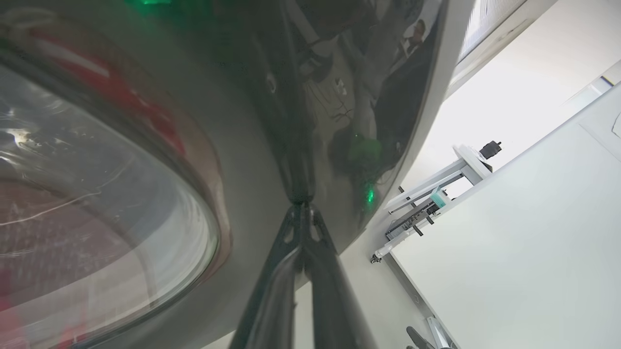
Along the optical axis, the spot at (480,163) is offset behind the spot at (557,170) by 21.3cm.
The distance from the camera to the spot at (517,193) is 108.1cm.
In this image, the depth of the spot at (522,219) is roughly 106.5cm.
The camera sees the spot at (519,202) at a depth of 107.4cm.
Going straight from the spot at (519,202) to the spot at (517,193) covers 4.1cm.
